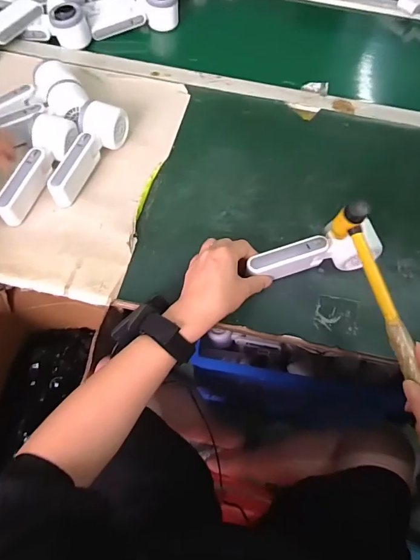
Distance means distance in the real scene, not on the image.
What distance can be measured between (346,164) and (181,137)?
26.0 cm

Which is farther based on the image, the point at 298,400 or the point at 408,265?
the point at 298,400

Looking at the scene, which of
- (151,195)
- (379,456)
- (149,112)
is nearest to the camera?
(151,195)

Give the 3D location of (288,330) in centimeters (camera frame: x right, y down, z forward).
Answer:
(9.4, 6.0, 45.2)

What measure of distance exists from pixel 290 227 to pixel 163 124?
0.878 ft

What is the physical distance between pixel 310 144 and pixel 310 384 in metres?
0.526

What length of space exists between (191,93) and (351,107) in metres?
0.266

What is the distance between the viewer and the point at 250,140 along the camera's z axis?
59.4 centimetres

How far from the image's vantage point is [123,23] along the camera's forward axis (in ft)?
2.299

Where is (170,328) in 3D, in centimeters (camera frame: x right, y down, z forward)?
(-3.9, 4.7, 37.4)

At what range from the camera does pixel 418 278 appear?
493 mm

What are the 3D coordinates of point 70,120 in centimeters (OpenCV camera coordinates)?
(-19.5, -22.3, 53.1)

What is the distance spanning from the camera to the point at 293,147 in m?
0.592

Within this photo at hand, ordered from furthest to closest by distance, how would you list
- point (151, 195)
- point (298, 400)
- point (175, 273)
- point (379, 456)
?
point (298, 400) > point (379, 456) > point (151, 195) > point (175, 273)

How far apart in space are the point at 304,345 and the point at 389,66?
1577 mm

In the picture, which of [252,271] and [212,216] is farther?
[212,216]

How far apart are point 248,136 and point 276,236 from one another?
0.616 ft

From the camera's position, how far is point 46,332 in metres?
1.043

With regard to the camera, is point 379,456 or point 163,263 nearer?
point 163,263

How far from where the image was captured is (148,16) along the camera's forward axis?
0.705m

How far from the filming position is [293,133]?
60.6cm

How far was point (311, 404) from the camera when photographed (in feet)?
2.800

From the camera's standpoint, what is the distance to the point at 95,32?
27.16 inches
